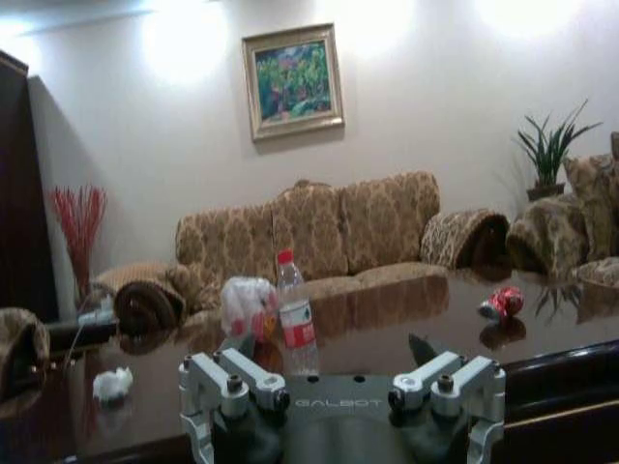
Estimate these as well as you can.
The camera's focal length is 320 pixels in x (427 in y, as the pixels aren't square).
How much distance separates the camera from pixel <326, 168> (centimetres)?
275.9

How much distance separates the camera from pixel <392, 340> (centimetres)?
76.0

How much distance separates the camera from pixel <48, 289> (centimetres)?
262.8

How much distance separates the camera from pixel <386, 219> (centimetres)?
239.0

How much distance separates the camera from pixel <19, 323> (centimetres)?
134.6

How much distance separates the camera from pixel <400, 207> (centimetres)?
240.2

